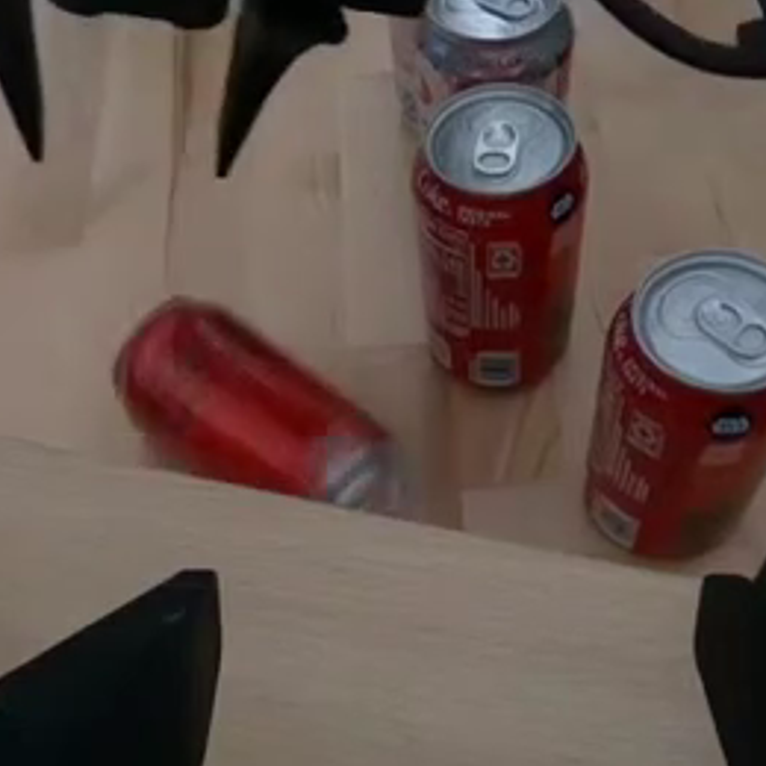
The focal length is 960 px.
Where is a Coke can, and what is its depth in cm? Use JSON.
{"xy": [496, 22], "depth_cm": 36.8}
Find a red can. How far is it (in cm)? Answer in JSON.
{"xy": [246, 419], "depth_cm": 36.6}
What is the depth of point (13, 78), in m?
0.31
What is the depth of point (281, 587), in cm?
24.3
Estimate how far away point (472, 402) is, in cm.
43.2
